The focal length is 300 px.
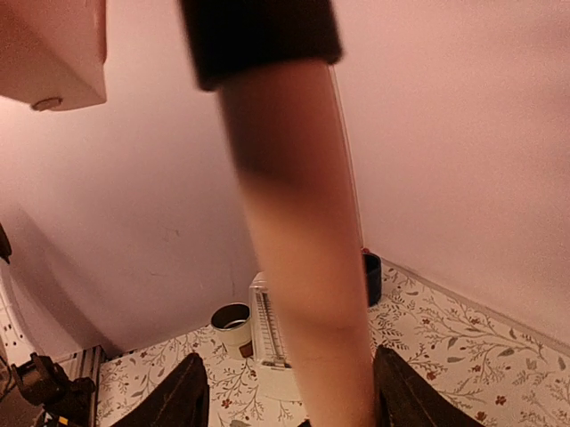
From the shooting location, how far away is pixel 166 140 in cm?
58.3

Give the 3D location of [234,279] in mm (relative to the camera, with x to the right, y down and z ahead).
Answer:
(-125, 165, 716)

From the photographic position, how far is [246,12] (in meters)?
0.04

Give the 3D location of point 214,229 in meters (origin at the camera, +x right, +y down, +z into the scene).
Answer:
(-0.162, 0.041, 0.671)

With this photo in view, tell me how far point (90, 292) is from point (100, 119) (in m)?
0.38

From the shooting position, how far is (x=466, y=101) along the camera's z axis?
41.2 centimetres

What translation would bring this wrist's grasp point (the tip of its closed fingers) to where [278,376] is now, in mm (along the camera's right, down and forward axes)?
(-13, 188, 304)

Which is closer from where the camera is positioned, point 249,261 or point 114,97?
point 114,97

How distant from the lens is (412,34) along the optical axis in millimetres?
450

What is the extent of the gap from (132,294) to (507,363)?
744mm

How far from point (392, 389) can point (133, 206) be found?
62.2 centimetres

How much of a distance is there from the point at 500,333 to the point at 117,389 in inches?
27.96

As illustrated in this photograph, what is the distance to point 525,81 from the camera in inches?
12.11

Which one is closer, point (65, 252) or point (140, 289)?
point (65, 252)

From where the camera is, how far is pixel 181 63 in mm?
557

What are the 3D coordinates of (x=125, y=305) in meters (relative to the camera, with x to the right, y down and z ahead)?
(-0.372, 0.217, 0.611)

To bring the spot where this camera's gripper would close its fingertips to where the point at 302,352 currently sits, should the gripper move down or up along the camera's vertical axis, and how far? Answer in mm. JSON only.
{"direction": "up", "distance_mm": 26}

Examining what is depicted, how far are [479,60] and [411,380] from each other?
48.0cm

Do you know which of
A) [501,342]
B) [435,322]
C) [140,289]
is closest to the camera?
[501,342]

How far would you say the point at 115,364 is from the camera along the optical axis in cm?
52.7

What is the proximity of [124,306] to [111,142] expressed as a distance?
36.7cm

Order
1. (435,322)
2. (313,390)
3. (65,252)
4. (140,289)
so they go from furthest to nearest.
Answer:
(140,289)
(65,252)
(435,322)
(313,390)

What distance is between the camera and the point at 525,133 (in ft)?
1.10

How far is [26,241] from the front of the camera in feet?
1.59

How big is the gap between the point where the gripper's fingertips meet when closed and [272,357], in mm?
352

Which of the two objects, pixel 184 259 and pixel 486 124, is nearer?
pixel 486 124

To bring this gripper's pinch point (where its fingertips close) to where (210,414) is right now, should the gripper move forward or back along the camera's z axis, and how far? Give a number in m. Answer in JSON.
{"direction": "forward", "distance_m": 0.303}
